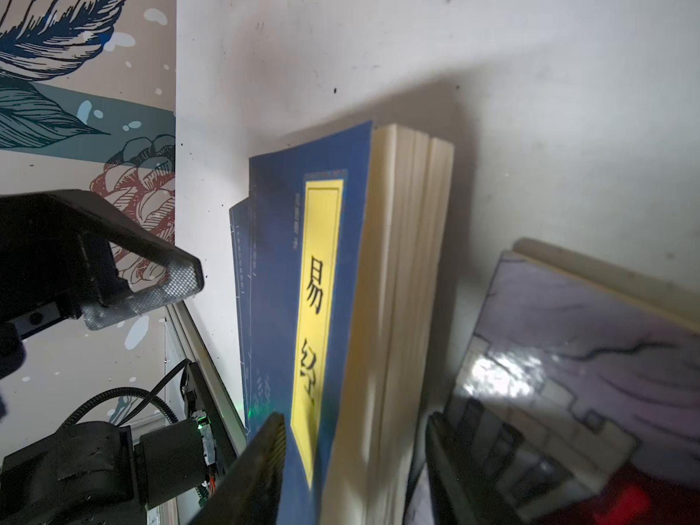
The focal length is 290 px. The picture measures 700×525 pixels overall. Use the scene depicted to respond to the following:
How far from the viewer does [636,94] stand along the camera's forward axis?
60 millimetres

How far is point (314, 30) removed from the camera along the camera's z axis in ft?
0.475

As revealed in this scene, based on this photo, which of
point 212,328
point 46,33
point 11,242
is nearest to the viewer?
point 11,242

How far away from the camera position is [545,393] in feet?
0.241

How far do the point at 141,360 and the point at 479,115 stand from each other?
682mm

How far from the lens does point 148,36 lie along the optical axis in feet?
1.386

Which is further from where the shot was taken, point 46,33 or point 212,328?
point 46,33

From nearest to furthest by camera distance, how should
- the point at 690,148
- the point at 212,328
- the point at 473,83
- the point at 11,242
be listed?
the point at 690,148 → the point at 473,83 → the point at 11,242 → the point at 212,328

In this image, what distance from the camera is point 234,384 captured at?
27.8 centimetres

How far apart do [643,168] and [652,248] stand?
1.6 centimetres

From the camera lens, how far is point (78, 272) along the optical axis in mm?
150

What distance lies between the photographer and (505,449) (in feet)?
0.273

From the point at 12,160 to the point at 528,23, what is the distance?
57.7cm

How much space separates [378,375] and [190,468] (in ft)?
1.017

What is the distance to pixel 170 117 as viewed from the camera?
470mm

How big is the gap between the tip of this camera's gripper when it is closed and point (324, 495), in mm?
28

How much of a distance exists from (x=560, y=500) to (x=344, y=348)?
64 mm

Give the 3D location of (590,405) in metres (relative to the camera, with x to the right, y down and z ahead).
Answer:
(0.055, 0.030, 0.066)

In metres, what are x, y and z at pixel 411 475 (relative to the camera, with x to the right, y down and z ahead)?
(0.023, 0.076, 0.113)

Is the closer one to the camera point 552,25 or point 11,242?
point 552,25

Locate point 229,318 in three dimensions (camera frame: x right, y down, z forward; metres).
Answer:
(-0.113, 0.049, 0.280)

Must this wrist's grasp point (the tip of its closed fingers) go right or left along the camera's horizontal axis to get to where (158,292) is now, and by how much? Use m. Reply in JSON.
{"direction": "left", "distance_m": 0.092}

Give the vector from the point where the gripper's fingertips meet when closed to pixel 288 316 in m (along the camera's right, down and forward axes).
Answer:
(-0.027, -0.027, 0.032)

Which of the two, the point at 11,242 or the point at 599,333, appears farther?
the point at 11,242

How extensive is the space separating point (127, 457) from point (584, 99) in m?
0.389

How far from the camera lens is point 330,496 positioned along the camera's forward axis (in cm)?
10.1

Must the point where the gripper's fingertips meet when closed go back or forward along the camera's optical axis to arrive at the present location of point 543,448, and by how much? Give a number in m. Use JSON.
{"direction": "back", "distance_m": 0.020}
